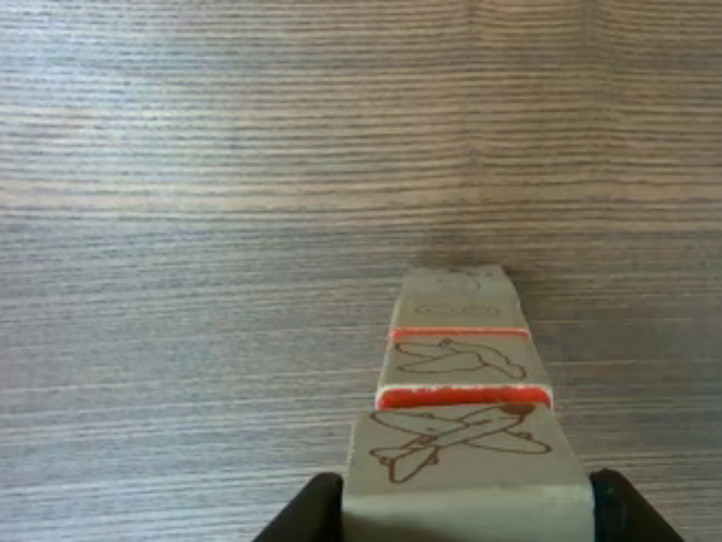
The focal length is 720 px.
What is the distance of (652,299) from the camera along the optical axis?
228 millimetres

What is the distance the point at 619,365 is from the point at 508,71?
0.345ft

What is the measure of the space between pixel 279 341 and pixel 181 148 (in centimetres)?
7.0

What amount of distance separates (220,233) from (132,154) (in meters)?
0.037

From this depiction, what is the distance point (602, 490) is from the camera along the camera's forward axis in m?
0.083

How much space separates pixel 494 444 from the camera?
0.098 m

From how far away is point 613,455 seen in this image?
24.0cm

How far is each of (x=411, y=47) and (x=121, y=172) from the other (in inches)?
3.98

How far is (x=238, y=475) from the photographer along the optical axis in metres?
0.257

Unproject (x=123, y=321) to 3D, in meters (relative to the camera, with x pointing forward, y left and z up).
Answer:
(0.251, 0.077, -0.017)

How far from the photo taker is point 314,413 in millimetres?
249

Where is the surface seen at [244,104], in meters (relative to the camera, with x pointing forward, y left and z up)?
(0.233, 0.036, 0.053)

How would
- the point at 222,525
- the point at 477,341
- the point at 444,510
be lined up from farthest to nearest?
the point at 222,525
the point at 477,341
the point at 444,510

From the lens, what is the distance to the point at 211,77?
23.3 cm

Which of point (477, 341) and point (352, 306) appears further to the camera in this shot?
point (352, 306)

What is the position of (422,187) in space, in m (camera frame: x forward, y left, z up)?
(0.231, -0.020, 0.027)

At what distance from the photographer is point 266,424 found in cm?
25.2

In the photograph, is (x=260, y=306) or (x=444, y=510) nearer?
(x=444, y=510)

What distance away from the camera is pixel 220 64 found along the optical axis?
0.761 ft

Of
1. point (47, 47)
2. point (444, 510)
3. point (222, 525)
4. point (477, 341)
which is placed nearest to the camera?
point (444, 510)

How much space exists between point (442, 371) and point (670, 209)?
0.138 m

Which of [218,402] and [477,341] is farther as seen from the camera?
[218,402]

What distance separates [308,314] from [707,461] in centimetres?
14.9
